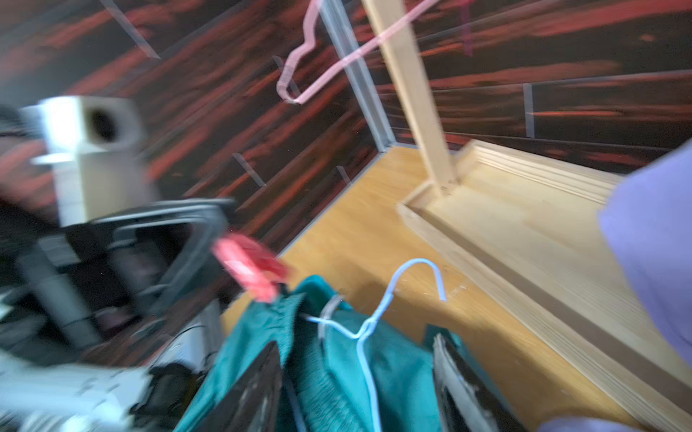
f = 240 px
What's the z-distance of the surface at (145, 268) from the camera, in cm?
15.0 centimeters

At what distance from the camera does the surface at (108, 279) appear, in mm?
142 millimeters

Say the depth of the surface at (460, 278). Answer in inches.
16.4 inches

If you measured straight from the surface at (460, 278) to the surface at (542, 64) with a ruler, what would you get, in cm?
35.4 centimeters

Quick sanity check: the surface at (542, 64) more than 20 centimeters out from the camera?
yes

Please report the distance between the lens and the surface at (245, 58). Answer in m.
0.588 meters

